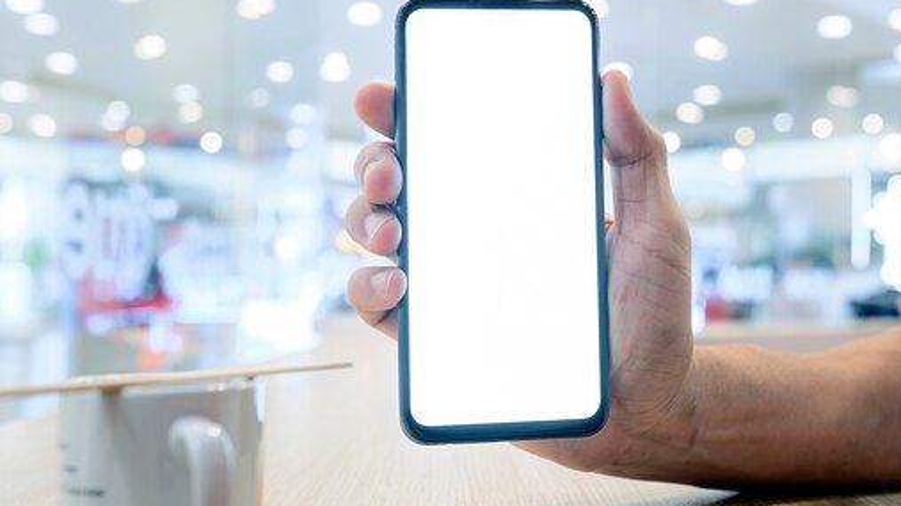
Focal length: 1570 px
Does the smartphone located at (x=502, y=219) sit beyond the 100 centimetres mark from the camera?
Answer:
no
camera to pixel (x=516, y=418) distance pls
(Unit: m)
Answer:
roughly 0.631 metres
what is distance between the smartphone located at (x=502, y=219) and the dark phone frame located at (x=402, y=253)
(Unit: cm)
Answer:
roughly 4.3 centimetres
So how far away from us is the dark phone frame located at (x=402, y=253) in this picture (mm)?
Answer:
roughly 625 millimetres
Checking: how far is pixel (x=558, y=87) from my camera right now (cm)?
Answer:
roughly 63.8 centimetres
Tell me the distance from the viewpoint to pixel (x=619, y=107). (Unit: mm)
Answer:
roughly 634 millimetres
